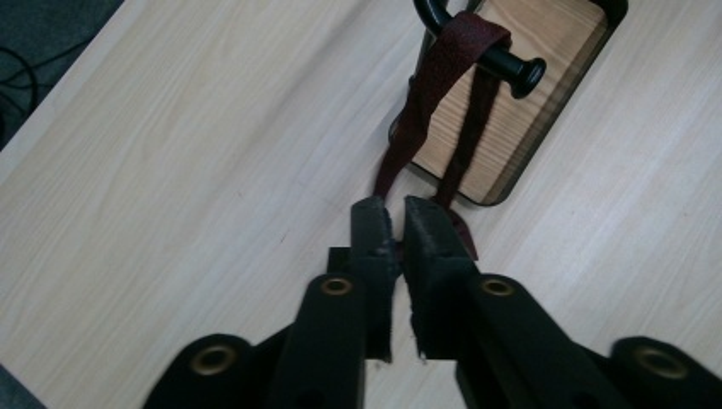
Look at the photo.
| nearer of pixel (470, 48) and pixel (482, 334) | pixel (482, 334) |
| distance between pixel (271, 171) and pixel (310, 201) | 43 millimeters |
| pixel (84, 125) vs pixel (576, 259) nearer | pixel (576, 259) |
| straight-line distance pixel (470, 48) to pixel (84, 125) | 353 millimeters |
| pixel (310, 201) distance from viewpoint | 302 millimeters |
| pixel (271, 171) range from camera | 308 millimeters |
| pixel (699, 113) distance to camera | 290 millimeters |
